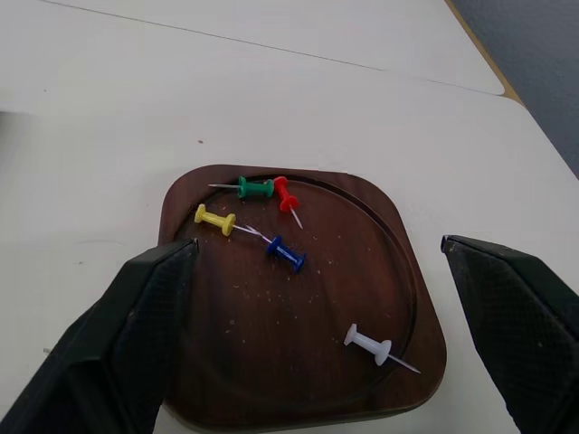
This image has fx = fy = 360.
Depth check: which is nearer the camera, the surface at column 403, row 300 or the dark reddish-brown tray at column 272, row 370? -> The dark reddish-brown tray at column 272, row 370
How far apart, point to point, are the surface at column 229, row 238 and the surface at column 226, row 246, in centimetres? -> About 0.4 cm
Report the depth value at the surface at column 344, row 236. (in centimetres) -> About 15.4 cm
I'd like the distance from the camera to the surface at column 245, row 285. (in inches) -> About 5.1 in
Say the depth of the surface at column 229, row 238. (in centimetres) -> About 13.9 cm
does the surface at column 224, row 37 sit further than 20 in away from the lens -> No
